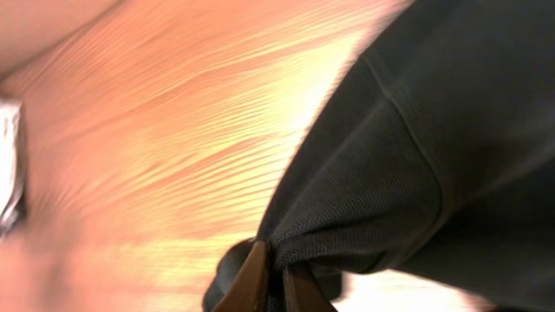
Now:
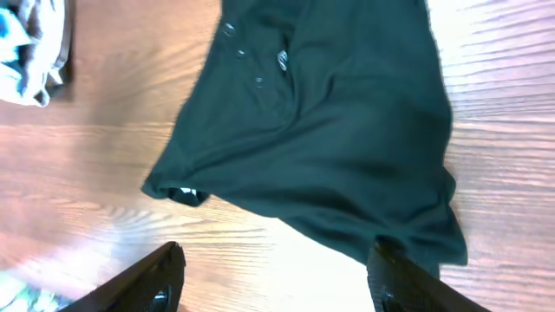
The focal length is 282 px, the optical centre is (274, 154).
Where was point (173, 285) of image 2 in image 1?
on the gripper
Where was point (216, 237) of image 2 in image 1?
out of view
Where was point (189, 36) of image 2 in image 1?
[105, 173]
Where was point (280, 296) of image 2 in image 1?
out of view
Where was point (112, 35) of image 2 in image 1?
[52, 177]
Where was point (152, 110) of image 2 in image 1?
[88, 238]
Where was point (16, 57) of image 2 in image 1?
out of view
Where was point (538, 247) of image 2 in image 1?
out of view
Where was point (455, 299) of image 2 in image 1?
on the gripper
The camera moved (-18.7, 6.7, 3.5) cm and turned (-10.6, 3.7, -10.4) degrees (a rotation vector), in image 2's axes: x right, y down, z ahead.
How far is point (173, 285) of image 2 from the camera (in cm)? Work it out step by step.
In image 1: it moves with the camera, so can't triangulate
Depth: about 8.6 cm
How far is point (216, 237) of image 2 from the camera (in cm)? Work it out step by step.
In image 1: out of view, so can't triangulate
Depth: about 47.3 cm
